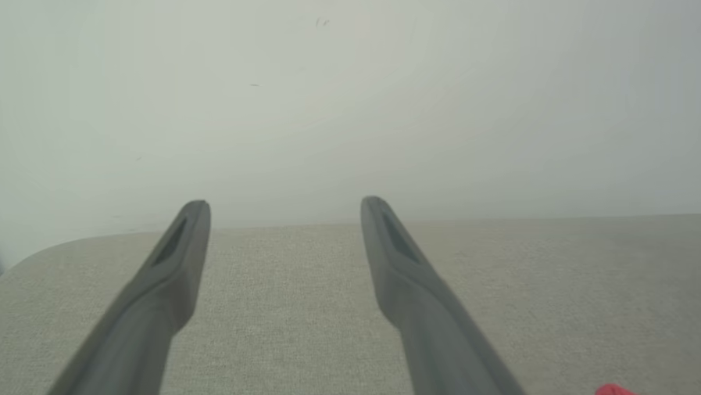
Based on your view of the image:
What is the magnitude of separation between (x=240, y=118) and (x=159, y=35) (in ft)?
0.571

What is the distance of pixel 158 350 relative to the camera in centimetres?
6.9

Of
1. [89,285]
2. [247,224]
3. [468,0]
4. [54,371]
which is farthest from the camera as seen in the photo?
[247,224]

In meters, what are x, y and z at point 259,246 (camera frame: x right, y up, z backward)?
(-0.107, -0.058, -0.448)

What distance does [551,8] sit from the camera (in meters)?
0.605

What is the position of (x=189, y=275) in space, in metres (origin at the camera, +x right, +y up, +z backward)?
(-0.035, -0.017, -0.081)

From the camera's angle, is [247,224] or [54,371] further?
[247,224]

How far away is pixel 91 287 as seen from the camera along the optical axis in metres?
0.366

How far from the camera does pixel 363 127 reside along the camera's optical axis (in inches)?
25.30

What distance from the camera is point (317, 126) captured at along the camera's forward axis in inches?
24.90

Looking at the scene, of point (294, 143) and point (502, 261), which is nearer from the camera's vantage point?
point (502, 261)

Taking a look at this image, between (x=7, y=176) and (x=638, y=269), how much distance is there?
0.933m

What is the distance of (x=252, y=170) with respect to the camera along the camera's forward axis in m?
0.651

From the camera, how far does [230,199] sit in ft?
2.196

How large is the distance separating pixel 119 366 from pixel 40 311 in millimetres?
383

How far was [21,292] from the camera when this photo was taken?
1.190 feet

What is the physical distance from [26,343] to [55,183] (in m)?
0.443

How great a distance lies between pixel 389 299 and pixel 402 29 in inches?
22.89

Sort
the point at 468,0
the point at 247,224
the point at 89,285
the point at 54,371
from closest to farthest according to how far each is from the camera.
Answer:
the point at 54,371, the point at 89,285, the point at 468,0, the point at 247,224

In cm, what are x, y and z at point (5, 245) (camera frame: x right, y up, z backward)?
(-67.4, -9.6, -66.9)

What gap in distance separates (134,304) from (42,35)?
68.2 centimetres

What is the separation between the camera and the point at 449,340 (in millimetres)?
67

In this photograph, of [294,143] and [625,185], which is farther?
[625,185]
